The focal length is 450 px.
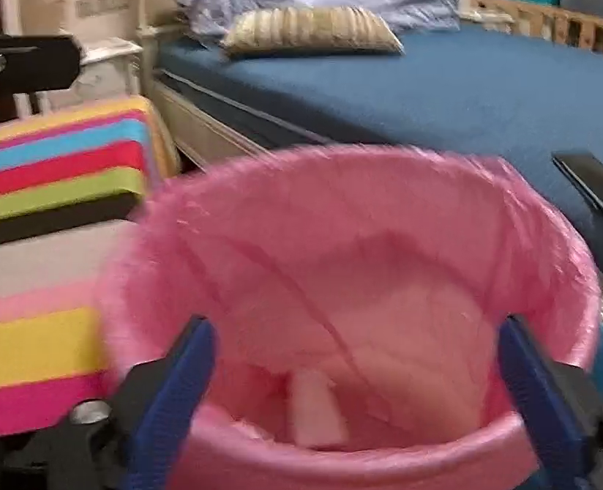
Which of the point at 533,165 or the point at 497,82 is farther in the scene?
the point at 497,82

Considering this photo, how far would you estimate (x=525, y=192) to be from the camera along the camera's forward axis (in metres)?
0.234

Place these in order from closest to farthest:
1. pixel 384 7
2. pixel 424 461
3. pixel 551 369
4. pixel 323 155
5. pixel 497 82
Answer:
pixel 551 369
pixel 424 461
pixel 323 155
pixel 497 82
pixel 384 7

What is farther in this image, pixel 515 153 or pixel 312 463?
pixel 515 153

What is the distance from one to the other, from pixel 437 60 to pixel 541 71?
335 mm

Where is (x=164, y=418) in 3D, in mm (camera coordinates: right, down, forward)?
(-29, 36, 86)

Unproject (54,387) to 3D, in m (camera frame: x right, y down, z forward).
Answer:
(-0.111, 0.064, 0.174)

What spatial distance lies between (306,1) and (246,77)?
658 mm

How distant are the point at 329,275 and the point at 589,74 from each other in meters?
1.398

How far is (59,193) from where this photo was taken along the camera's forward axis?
32.7 cm

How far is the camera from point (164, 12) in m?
1.805

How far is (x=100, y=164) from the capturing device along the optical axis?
0.370m

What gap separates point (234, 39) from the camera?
1286mm

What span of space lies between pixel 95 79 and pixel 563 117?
63.10 inches

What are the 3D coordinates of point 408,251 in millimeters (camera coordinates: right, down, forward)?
(78, 5, 325)

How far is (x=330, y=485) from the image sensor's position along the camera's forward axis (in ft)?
0.405

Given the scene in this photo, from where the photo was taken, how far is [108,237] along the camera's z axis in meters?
0.272

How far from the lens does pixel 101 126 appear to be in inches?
18.04

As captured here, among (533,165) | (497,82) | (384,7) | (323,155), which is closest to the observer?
(323,155)

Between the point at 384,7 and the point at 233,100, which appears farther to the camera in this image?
the point at 384,7

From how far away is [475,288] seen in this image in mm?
289

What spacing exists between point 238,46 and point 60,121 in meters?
0.929

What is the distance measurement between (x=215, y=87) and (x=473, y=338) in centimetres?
126.2
